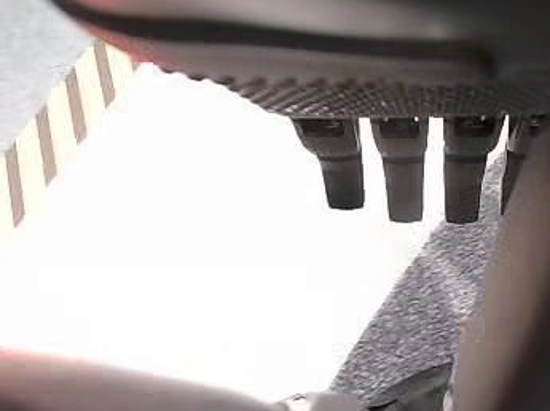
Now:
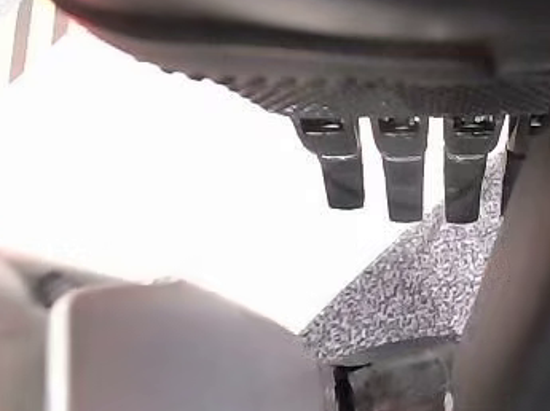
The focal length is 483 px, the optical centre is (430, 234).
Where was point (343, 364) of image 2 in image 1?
[373, 405]
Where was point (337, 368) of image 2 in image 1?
[370, 409]
